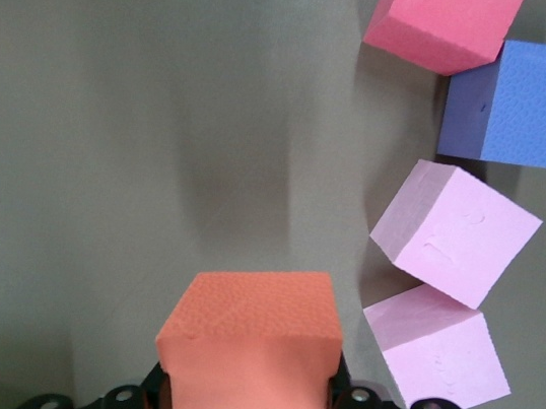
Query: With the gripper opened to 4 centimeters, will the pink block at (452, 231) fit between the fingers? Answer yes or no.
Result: No.
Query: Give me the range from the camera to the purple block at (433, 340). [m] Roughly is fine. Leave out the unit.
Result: 0.23
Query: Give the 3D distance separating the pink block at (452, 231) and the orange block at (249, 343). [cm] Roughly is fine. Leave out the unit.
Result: 14
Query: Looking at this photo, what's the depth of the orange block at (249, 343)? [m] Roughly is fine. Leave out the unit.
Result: 0.13
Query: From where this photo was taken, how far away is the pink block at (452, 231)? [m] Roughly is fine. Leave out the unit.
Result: 0.22
